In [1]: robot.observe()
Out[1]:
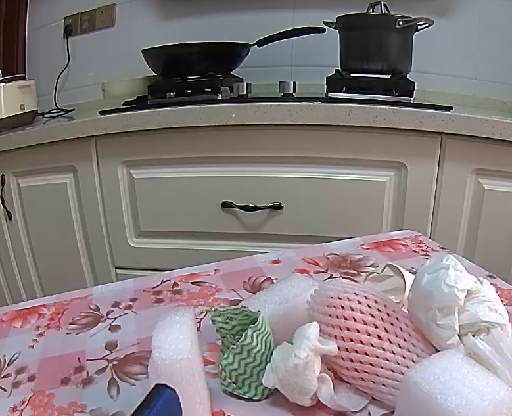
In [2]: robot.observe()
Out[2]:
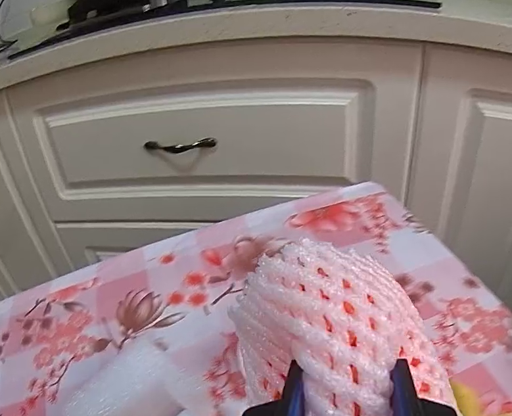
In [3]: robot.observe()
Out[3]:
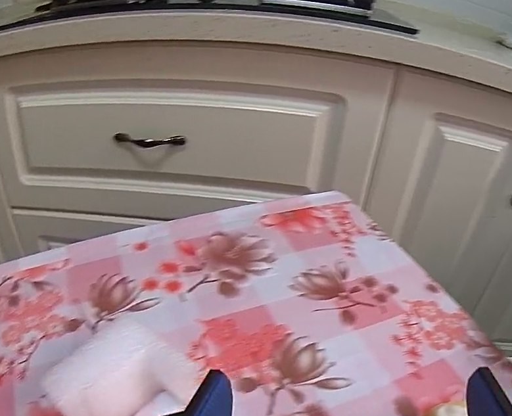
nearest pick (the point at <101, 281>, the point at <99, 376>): The point at <99, 376>
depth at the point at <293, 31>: 51 cm
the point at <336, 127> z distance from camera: 60 cm
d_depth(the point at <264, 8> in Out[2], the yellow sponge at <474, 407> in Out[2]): 31 cm
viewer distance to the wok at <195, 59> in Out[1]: 99 cm
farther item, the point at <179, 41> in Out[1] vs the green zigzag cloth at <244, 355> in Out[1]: The point at <179, 41> in Out[1]
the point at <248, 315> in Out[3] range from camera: 33 cm
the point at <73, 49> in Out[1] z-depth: 143 cm
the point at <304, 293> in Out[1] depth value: 37 cm
